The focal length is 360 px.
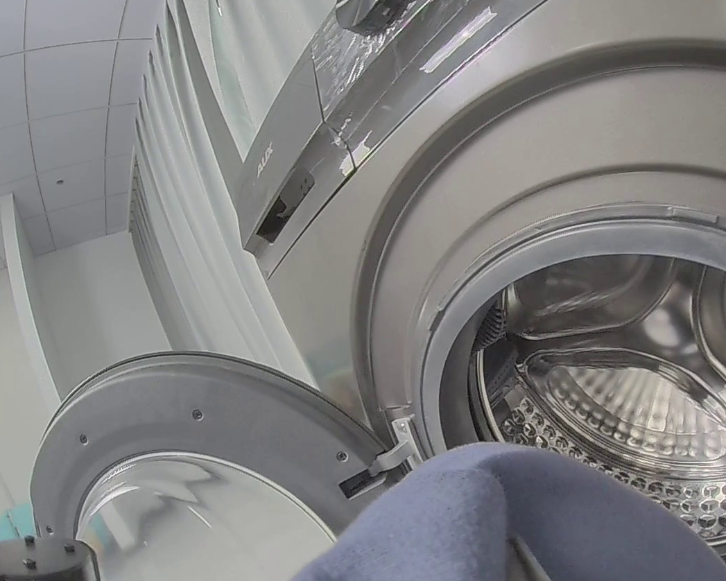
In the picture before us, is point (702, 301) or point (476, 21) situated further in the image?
point (702, 301)

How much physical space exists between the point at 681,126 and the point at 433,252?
0.520 feet

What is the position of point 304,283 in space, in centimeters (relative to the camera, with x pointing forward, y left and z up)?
(35.4, 5.6, 0.7)

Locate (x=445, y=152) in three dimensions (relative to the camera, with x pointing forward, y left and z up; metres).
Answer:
(0.199, -0.044, 0.081)

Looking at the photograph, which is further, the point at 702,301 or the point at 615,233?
the point at 702,301

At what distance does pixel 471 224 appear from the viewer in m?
0.204

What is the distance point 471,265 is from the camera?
0.677 ft

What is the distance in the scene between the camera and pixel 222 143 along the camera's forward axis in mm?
1579

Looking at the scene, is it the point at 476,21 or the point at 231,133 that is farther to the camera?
the point at 231,133

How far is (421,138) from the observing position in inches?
7.90

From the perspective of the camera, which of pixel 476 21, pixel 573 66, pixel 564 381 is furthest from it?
pixel 564 381

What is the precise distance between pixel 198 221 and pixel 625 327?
2.120m

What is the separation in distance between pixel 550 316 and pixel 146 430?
1.658 ft

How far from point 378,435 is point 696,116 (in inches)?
13.61

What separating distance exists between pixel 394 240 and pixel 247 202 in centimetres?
21.4

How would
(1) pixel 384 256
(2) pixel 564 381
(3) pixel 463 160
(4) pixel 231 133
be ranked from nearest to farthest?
(3) pixel 463 160 < (1) pixel 384 256 < (2) pixel 564 381 < (4) pixel 231 133

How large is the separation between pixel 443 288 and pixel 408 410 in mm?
135

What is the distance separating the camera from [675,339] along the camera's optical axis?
0.324m

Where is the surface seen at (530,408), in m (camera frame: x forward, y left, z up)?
(0.492, -0.253, -0.182)

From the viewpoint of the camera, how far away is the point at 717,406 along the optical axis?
0.955 ft

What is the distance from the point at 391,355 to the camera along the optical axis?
0.300 m

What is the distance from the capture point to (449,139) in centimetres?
19.2

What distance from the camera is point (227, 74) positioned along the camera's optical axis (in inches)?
58.78
